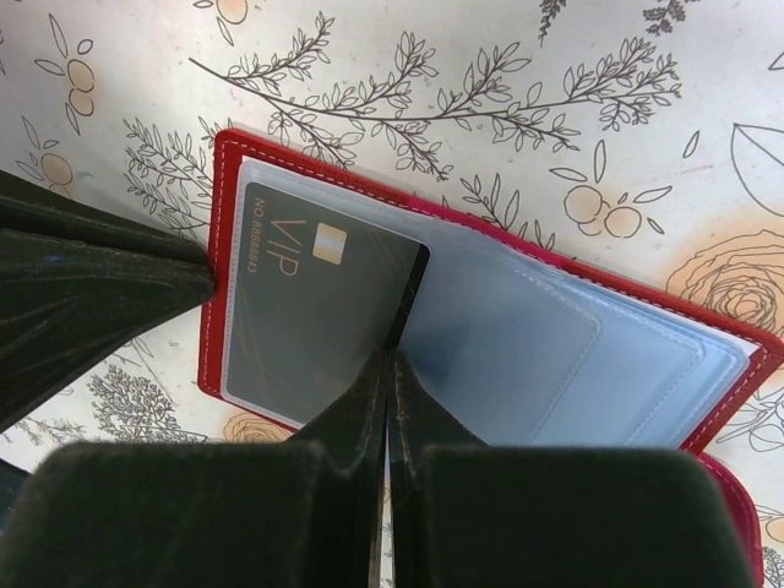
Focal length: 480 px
How wide is the black credit card, so I know how far to open the claw?
Answer:
2.2 inches.
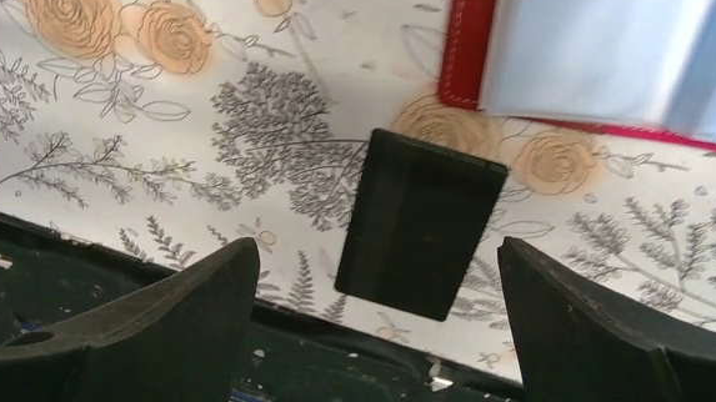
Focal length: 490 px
How wide is the black card, so I know how far to open the claw?
Answer:
2.1 inches.
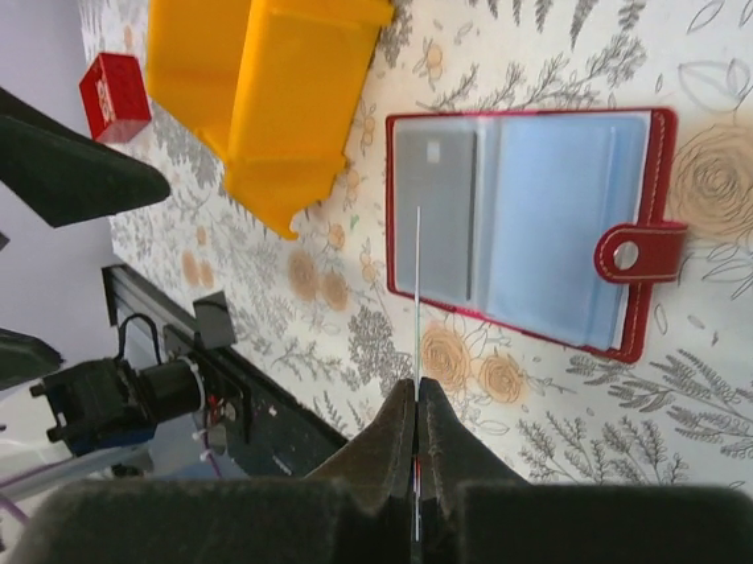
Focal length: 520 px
How wide is the card holder, so I know how far to open the claw?
Answer:
3.9 inches.
